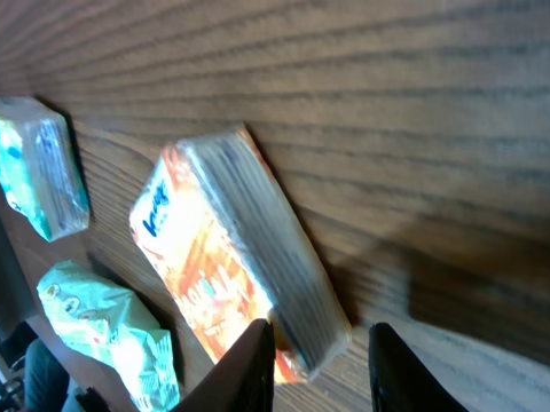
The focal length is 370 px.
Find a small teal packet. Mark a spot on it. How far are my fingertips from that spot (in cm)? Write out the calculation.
Where the fingertips would meet: pixel (329, 340), depth ≈ 9.5 cm
Small teal packet: pixel (24, 129), depth ≈ 18.8 cm
Forward = object depth - fingertip depth = 18.8 - 9.5 = 9.3 cm
Right of the fingertips ≈ -15.6 cm
Down from the fingertips ≈ -7.3 cm
Distance = sqrt(forward^2 + right^2 + down^2) = sqrt(9.3^2 + (-15.6)^2 + (-7.3)^2) = 19.6 cm
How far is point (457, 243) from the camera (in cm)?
8.5
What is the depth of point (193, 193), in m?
0.102
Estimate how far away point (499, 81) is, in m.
0.069
